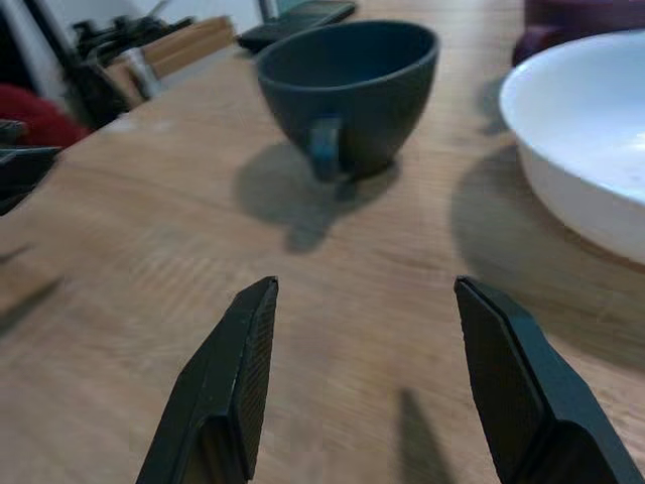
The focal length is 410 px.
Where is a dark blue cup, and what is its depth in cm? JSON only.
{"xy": [347, 96], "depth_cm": 17.0}
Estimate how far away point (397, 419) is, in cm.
12.0
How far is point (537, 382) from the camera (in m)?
0.066
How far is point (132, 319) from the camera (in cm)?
16.9
